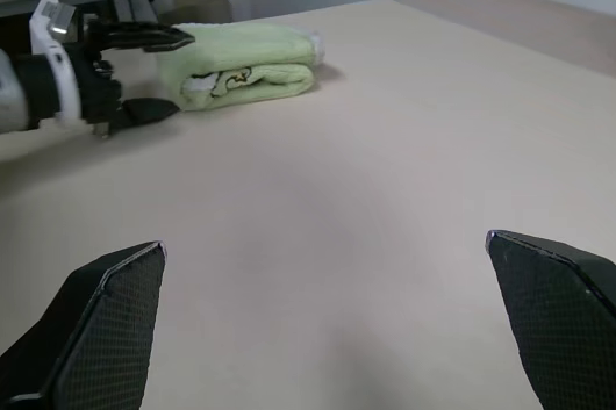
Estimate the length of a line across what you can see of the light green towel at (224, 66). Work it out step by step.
Actual size ≈ 15.2 cm
Edge pixels: (158, 68), (318, 64)
Size in pixels = √((318 − 158)² + (68 − 64)²) = 160 px
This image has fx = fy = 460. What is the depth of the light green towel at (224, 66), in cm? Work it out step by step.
Distance from the camera = focal length × actual size ÷ size in pixels = 460 × 15.2 ÷ 160 = 43.7 cm
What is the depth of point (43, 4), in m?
0.37
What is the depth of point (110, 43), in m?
0.36
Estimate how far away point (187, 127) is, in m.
0.41
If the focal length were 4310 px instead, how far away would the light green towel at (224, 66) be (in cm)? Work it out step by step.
Distance from the camera = focal length × actual size ÷ size in pixels = 4310 × 15.2 ÷ 160 = 409.4 cm
